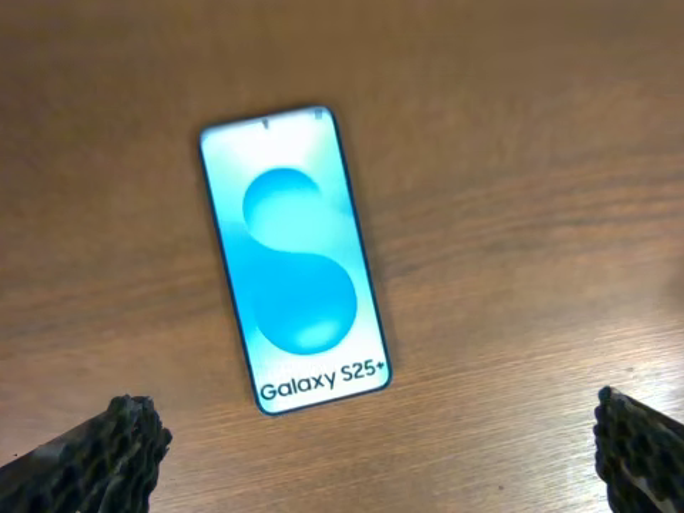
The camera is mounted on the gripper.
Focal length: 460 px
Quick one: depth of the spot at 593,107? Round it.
0.27 m

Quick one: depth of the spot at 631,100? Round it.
0.27 m

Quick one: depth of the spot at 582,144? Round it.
0.26 m

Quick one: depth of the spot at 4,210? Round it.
0.26 m

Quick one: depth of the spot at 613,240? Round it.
0.26 m

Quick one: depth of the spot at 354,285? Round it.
0.25 m

